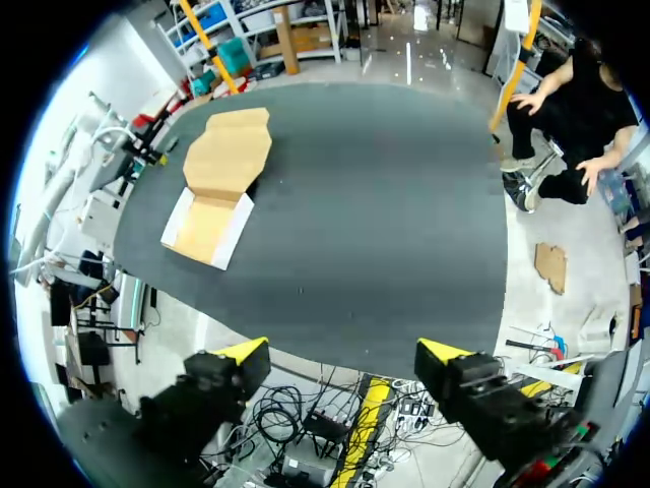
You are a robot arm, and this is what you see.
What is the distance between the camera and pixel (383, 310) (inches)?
Approx. 12.4 inches.
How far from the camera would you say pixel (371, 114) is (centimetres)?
Approx. 42.0 centimetres.
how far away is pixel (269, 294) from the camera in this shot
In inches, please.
Approx. 13.5 inches.
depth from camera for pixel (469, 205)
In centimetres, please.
Approx. 33.7 centimetres.
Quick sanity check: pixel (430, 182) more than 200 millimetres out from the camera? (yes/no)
Yes.
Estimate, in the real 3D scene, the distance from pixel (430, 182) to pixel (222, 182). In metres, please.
Approx. 0.403 metres.
